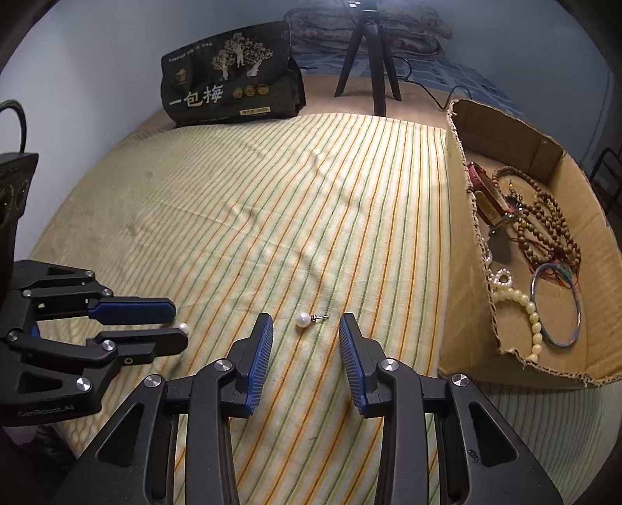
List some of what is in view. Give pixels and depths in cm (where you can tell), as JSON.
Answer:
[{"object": "pale bead bracelet", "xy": [521, 301]}, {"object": "bangle", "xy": [577, 306]}, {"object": "cardboard box", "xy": [457, 248], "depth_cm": 12.1}, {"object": "black printed bag", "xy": [233, 81], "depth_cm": 26.0}, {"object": "tripod", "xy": [376, 63], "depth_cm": 23.8}]

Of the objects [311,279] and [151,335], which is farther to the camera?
[311,279]

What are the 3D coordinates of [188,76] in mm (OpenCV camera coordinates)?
(-184, -285, 260)

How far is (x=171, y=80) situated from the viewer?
26.5cm

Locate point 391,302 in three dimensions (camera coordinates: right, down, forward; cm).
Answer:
(5.0, 2.6, 13.4)

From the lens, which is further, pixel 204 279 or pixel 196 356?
pixel 204 279

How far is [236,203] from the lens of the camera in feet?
0.64

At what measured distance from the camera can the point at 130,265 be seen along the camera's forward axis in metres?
0.17

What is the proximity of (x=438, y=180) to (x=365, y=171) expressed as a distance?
0.229 ft

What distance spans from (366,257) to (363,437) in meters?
0.11

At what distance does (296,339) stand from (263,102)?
0.30 m

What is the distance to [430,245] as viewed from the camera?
152 mm

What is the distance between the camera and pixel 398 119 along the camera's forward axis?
0.28 metres

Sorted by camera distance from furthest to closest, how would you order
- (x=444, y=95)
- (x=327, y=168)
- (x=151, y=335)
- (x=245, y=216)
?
1. (x=444, y=95)
2. (x=327, y=168)
3. (x=245, y=216)
4. (x=151, y=335)

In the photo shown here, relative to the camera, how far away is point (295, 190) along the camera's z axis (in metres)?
0.20

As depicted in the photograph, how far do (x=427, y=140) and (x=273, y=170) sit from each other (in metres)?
0.18

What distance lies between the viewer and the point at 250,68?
0.24 meters

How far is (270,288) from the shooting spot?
14.8cm
